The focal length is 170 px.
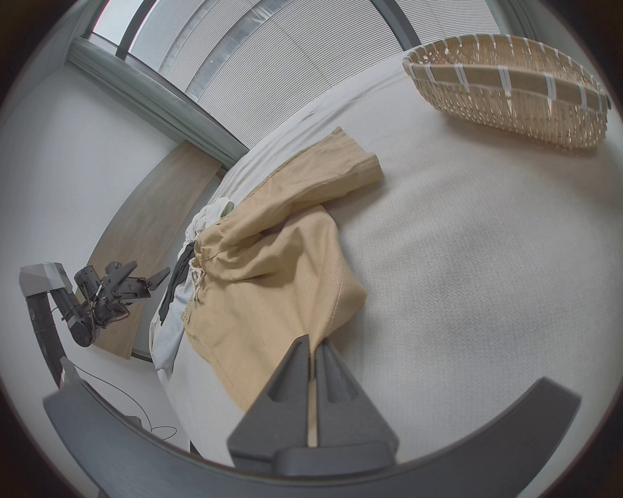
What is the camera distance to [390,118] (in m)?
0.200

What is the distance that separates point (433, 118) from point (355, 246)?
195mm

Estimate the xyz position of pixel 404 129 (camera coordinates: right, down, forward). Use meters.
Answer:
(0.119, -0.153, 0.169)

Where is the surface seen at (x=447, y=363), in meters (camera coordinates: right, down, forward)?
(0.074, 0.062, 0.064)

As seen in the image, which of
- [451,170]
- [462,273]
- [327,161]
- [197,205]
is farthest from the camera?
[197,205]

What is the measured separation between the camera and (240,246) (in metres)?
0.216

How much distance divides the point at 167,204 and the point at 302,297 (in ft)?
3.948

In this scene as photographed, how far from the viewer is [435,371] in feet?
0.218

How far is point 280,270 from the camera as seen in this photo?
0.558 ft

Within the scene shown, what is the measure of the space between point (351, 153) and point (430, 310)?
20.9 centimetres

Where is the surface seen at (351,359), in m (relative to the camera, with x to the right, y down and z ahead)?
(0.028, 0.075, 0.101)

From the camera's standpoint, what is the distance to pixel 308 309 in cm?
12.2

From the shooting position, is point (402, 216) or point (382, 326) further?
point (402, 216)

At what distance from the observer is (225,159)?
46.88 inches

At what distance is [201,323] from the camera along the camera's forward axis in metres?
0.271

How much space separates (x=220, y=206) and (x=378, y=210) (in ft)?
1.805

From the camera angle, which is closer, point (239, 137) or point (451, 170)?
point (451, 170)

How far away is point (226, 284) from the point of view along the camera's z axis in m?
0.240

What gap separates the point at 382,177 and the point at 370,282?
10.0 centimetres

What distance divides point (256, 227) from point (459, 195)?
0.638ft

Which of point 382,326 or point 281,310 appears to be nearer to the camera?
point 382,326

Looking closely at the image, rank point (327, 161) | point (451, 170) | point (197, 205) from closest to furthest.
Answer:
point (451, 170), point (327, 161), point (197, 205)

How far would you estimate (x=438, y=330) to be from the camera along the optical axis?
2.99 inches
